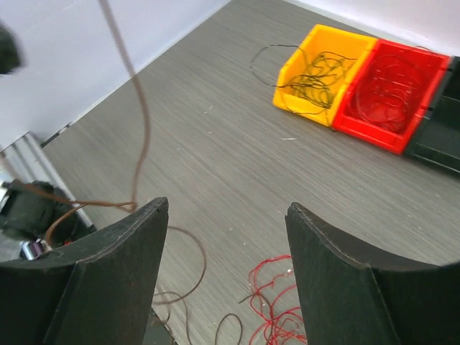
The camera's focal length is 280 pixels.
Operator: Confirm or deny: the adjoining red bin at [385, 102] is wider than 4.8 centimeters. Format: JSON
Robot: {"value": true}
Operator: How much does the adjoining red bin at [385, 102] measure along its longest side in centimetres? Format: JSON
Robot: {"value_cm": 18}
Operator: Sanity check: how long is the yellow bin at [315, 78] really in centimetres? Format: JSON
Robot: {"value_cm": 19}
